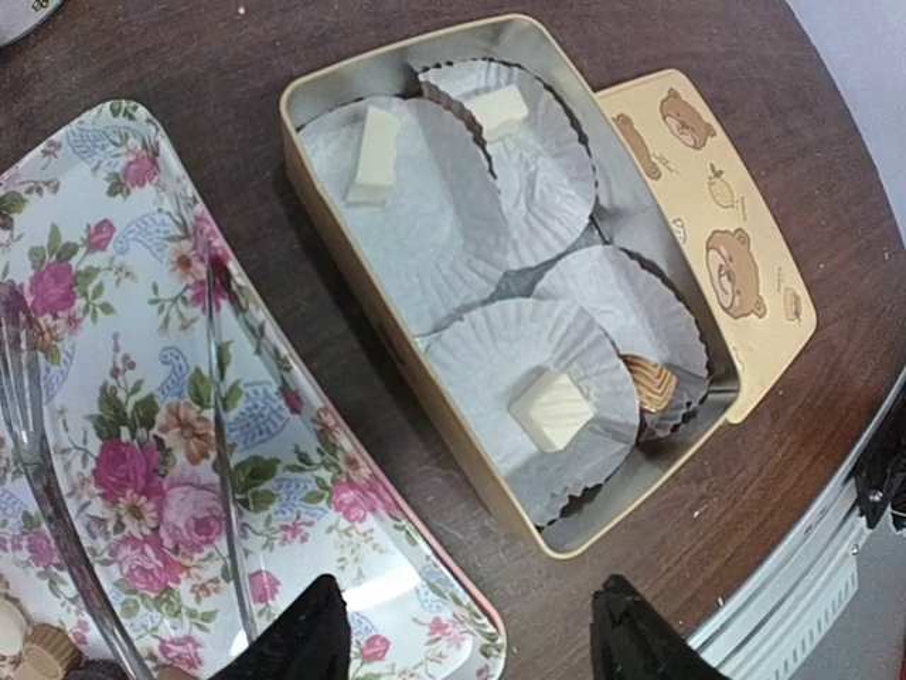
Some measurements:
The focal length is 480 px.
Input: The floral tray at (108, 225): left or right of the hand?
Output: left
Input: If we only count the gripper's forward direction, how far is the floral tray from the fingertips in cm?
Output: 9.4
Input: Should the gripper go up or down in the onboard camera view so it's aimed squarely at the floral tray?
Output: up
